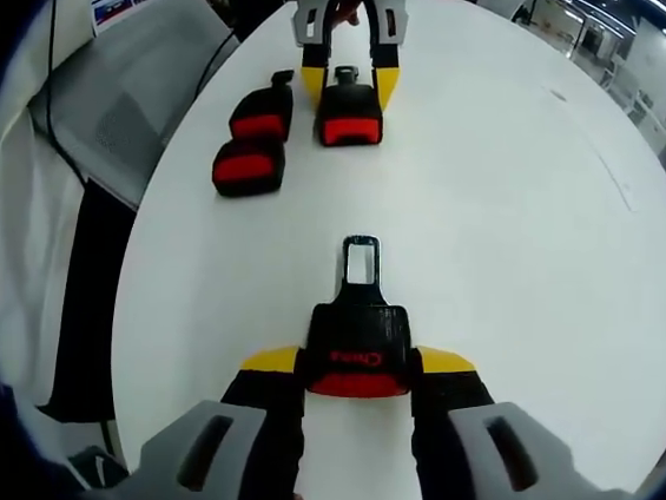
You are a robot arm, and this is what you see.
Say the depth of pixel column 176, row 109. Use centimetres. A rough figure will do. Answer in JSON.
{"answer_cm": 26}
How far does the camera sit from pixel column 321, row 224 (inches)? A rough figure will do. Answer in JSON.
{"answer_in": 7}
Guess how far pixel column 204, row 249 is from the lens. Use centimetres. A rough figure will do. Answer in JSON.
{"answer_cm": 16}
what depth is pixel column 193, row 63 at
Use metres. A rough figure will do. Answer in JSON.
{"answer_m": 0.28}
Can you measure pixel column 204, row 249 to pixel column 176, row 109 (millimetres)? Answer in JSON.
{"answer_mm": 255}
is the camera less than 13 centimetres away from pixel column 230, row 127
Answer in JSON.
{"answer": false}
